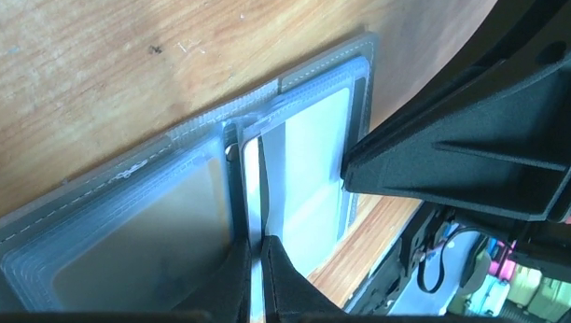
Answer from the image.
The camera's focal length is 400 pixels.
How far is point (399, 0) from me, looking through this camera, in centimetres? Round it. 18 cm
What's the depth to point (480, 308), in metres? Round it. 3.85 m
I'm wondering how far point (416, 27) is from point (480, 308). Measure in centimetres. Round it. 432 cm
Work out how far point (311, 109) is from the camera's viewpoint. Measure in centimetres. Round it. 15 cm
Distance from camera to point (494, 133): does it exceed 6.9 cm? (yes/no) yes
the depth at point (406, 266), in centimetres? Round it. 36 cm
